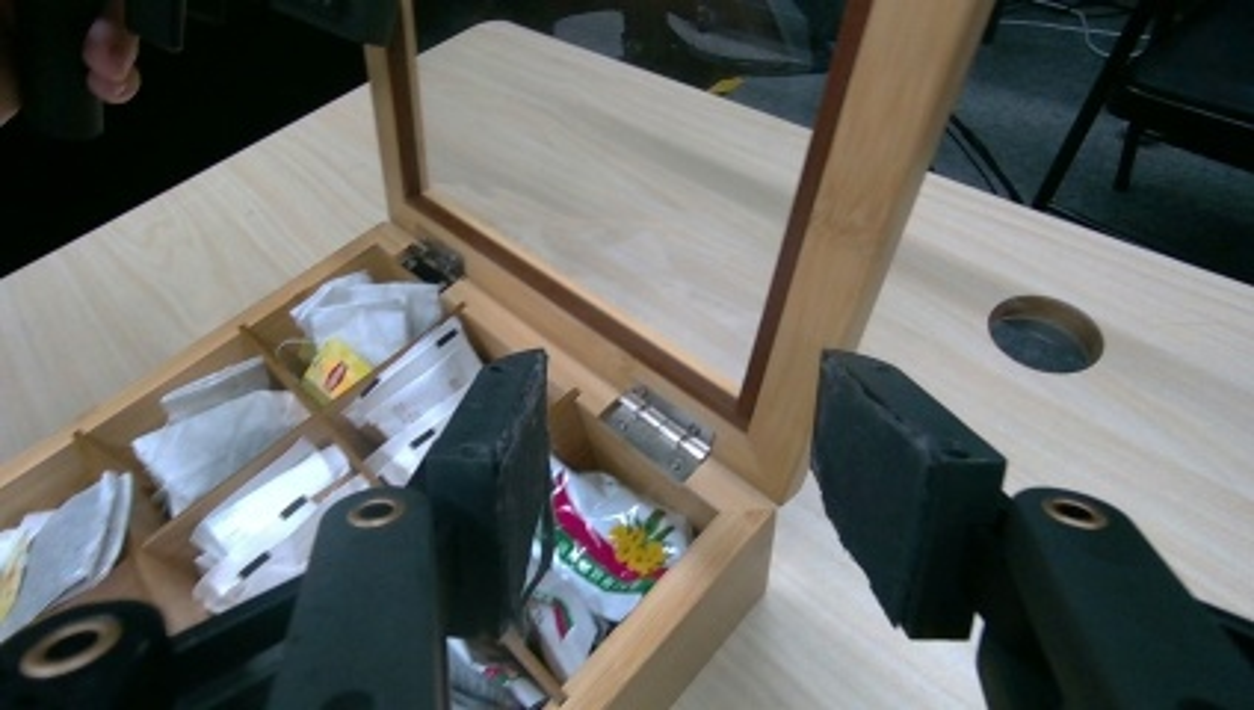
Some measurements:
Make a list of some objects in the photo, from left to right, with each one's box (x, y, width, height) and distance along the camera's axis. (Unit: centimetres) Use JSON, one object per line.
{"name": "wooden tea box", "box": [0, 0, 991, 707], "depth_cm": 20.2}
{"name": "white tea bag", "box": [0, 473, 130, 169], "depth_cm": 20.5}
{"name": "white tea bag", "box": [133, 390, 175, 125], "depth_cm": 23.2}
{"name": "white tea bag", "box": [160, 358, 109, 62], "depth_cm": 27.1}
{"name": "white tea bag", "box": [192, 447, 157, 109], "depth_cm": 22.7}
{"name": "white tea bag", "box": [343, 317, 139, 109], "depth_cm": 25.9}
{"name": "white tea bag", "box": [367, 388, 100, 100], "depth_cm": 23.5}
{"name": "white tea bag", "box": [447, 639, 100, 68], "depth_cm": 17.3}
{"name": "white tea bag", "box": [526, 574, 77, 109], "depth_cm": 18.5}
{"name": "white tea bag", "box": [550, 459, 142, 165], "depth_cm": 21.0}
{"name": "black chair", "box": [1032, 0, 222, 210], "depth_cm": 77.6}

